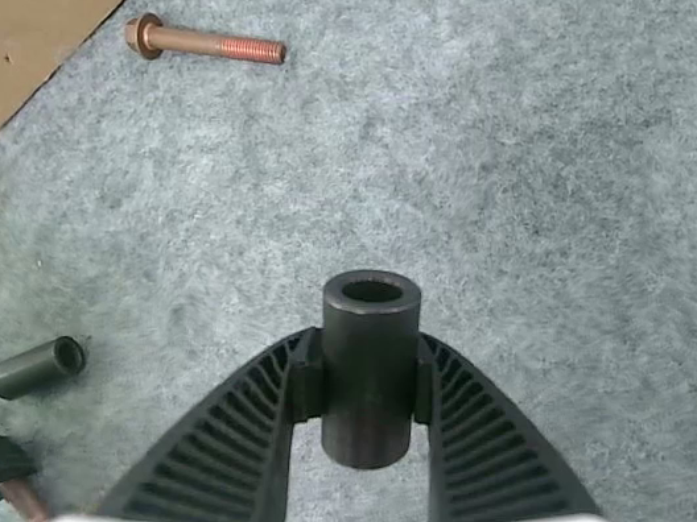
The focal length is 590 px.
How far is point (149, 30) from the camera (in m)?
0.27
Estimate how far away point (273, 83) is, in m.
0.27
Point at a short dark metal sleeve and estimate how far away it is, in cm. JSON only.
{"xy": [370, 332], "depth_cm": 11.4}
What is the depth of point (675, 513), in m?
0.20
